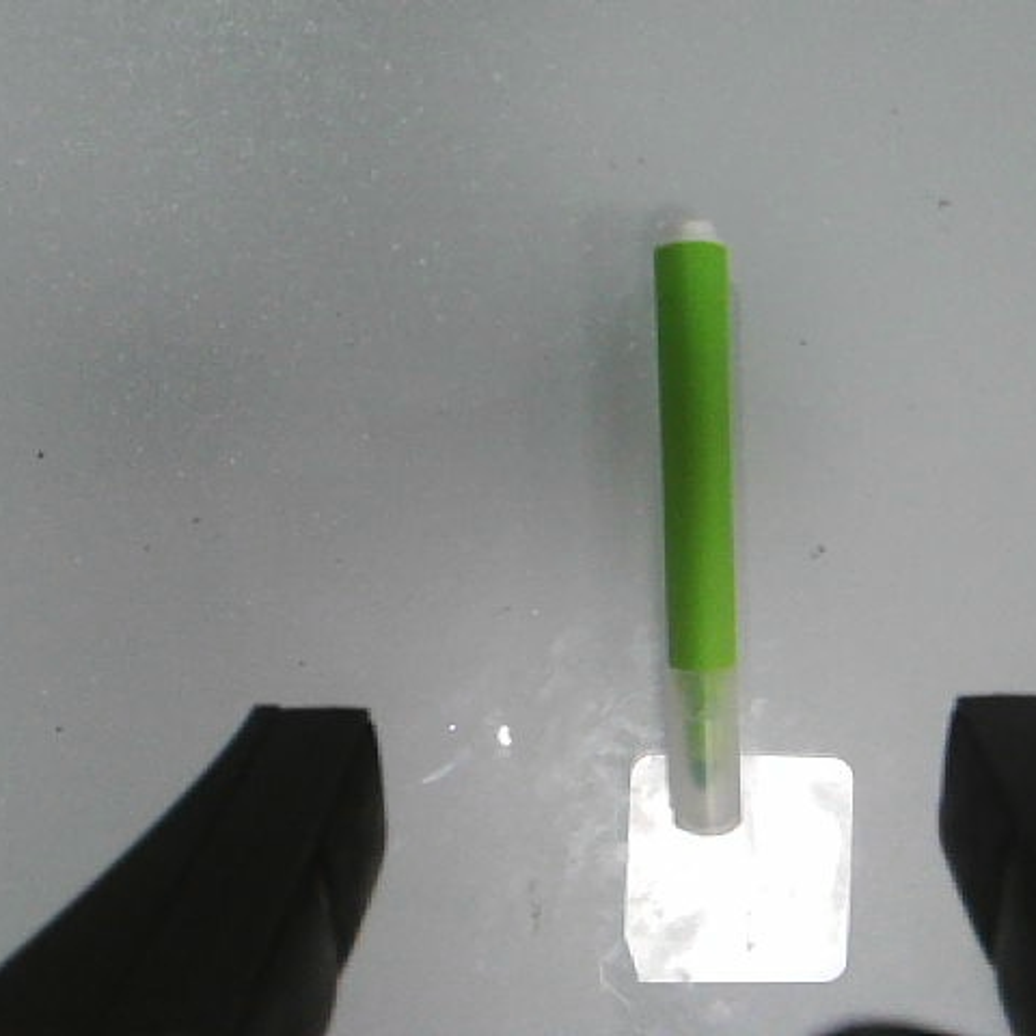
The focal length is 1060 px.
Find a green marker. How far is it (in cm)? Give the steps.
Pixel: (693, 307)
Edge pixels: (691, 221), (707, 831)
Size in the image = √((707 − 691)² + (831 − 221)²) = 610 px
Actual size ≈ 13.8 cm
Depth = focal length × actual size / size in the image = 1060 × 13.8 / 610 = 24.0 cm
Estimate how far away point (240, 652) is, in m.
0.23
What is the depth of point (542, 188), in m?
0.24
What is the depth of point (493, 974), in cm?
23.9
